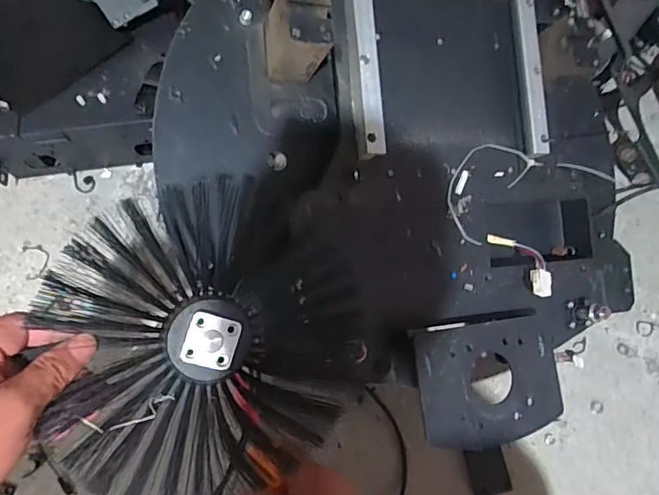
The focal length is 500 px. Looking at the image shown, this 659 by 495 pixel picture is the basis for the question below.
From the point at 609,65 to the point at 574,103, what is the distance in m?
0.113

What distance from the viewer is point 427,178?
509 millimetres

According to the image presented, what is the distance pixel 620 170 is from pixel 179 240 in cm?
62.7

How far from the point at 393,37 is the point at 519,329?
322mm

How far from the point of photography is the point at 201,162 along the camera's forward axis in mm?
482

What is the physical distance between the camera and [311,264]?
1.530 ft

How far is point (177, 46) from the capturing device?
0.486 m

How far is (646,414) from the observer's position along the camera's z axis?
60.4cm

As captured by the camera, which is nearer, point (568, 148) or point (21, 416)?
point (21, 416)

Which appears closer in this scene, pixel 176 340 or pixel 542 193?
pixel 176 340

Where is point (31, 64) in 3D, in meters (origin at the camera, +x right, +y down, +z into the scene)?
(-0.383, -0.236, 0.660)

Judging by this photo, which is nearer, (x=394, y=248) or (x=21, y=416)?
(x=21, y=416)

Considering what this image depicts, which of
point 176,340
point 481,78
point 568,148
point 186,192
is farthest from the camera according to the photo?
point 568,148

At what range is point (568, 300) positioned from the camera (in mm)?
551

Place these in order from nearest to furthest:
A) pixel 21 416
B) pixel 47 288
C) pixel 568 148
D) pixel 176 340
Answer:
pixel 21 416 → pixel 47 288 → pixel 176 340 → pixel 568 148

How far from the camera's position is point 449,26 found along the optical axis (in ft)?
1.742

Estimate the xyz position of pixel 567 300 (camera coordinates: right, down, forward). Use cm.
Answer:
(26.7, 6.0, 55.0)

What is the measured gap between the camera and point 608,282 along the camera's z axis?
22.35 inches

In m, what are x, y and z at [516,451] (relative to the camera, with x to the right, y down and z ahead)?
(0.225, 0.244, 0.592)

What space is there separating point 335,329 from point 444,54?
0.310 metres

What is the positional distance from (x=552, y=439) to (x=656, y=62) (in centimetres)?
62.3

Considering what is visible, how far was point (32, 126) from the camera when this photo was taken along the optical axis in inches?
24.60

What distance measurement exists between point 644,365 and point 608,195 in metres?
0.225
